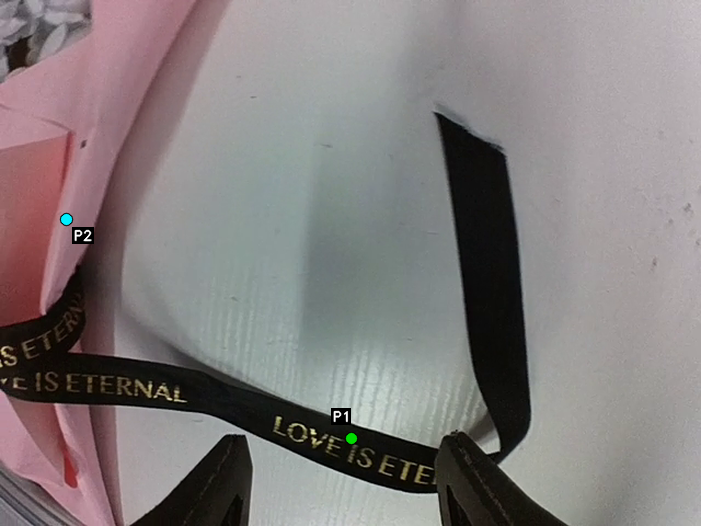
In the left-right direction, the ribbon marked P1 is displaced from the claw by 0.2 centimetres right.
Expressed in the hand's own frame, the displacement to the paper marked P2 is 12.0 centimetres left, 4.6 centimetres up and 6.4 centimetres forward.
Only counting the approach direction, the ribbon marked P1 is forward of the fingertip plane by 4.8 centimetres.
